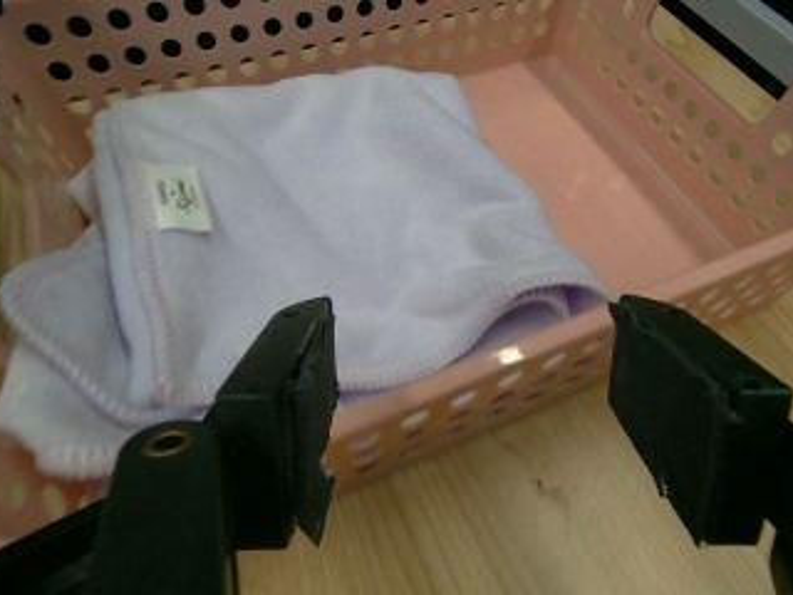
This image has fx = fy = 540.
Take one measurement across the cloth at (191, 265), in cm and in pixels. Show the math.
True size ≈ 16.8 cm
Endpoints: (9, 319), (513, 171)
Apparent size = √((513 - 9)² + (319 - 171)²) = 525 px
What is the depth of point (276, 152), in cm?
21.5
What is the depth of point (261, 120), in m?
0.217
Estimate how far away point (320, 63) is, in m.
0.272
